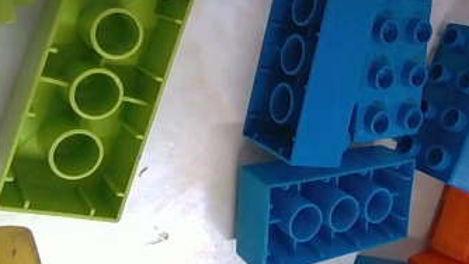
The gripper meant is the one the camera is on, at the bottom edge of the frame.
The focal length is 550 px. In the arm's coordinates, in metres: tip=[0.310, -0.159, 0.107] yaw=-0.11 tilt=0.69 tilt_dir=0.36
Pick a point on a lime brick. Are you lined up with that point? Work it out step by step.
Lime brick: at (89, 84)
Spot straight below the gripper: (133, 129)
Offset right in the image ≈ -0.016 m
Offset up in the image ≈ 0.018 m
Image right, in the arm's axes = (cos(yaw), sin(yaw)) = (cos(-0.11), sin(-0.11)) = (0.994, -0.110)
Image up, in the arm's axes = (-sin(yaw), cos(yaw)) = (0.110, 0.994)
Move = offset right × image right + offset up × image up = -0.016 × (0.994, -0.110) + 0.018 × (0.110, 0.994) = (-0.014, 0.020) m
Goal = tip + move = (0.310, -0.159) + (-0.014, 0.020) = (0.296, -0.139) m
Distance to move = √((-0.014)² + 0.020²) = 0.024 m
Lined up (within 0.02 m)? 0.024 ≥ 0.02, so no
